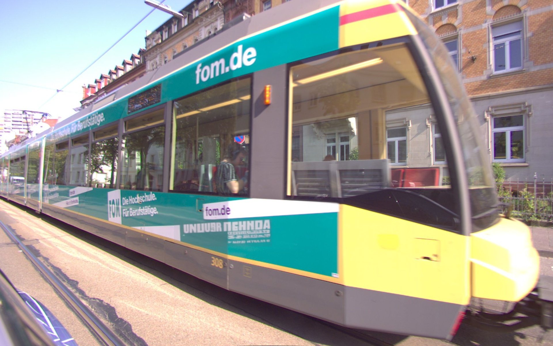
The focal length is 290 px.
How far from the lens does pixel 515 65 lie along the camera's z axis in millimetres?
2647

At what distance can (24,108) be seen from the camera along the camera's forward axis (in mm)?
17224

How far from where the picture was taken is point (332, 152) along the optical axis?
2363 millimetres

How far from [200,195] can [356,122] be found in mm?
2013

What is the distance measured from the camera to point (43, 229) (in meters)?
8.39

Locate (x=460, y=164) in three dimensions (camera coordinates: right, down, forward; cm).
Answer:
(130, -5, 198)

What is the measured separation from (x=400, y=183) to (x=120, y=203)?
4.60 meters

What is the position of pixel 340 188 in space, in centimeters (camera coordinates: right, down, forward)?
(55, 13, 231)

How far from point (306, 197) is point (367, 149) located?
2.32 feet

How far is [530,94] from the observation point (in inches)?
127

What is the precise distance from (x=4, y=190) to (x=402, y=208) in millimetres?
21770

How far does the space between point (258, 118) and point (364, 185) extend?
397cm

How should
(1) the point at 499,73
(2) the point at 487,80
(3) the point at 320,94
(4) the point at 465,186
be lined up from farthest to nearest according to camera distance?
1. (2) the point at 487,80
2. (1) the point at 499,73
3. (3) the point at 320,94
4. (4) the point at 465,186

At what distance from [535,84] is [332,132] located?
2.49m

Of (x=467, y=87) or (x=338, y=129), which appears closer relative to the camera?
(x=338, y=129)

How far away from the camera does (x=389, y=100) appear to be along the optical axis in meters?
4.19

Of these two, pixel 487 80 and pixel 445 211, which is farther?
pixel 487 80

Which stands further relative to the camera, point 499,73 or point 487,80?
point 487,80

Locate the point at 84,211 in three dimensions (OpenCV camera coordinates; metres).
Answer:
(-4.26, 0.86, 6.51)

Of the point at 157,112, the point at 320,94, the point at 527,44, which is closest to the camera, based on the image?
the point at 527,44

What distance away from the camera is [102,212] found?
563 centimetres

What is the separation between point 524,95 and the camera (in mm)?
3217

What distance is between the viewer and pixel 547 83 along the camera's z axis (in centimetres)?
299
